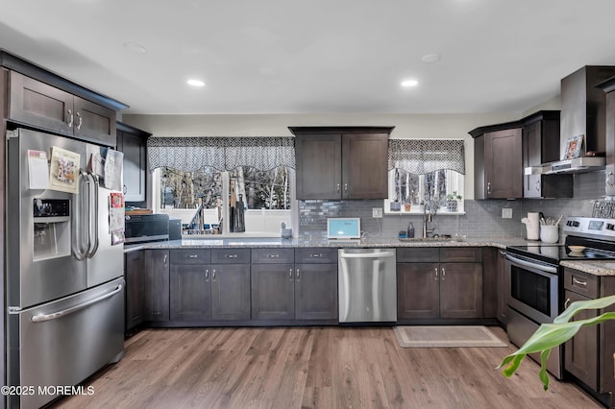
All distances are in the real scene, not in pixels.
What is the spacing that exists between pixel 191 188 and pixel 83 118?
6.37 feet

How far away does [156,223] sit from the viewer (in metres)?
3.87

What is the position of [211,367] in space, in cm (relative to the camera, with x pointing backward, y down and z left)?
(-274, 134, 78)

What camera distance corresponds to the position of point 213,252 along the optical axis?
3574 millimetres

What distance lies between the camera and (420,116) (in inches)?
167

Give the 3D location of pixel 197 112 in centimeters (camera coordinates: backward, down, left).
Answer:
(-420, -115, 138)

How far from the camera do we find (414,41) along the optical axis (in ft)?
7.91

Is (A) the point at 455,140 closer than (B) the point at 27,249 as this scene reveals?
No

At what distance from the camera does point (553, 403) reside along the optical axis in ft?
7.31

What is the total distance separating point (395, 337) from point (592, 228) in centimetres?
200

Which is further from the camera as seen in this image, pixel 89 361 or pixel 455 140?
pixel 455 140

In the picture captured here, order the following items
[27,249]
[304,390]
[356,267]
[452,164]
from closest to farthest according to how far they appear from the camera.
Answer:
[27,249] < [304,390] < [356,267] < [452,164]

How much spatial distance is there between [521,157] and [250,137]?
3152 millimetres

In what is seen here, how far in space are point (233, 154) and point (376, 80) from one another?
6.62 ft

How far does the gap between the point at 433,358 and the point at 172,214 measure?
11.2 ft

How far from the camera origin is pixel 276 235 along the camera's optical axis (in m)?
4.34

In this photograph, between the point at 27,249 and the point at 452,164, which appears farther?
the point at 452,164

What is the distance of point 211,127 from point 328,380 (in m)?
3.22

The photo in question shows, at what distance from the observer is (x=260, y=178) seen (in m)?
4.36

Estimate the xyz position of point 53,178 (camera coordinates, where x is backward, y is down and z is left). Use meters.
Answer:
(-2.13, -0.17, 1.62)

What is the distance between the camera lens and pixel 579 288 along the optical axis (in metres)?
2.32

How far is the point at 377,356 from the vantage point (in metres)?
2.90

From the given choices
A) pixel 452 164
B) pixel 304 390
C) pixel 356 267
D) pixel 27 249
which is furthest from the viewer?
pixel 452 164
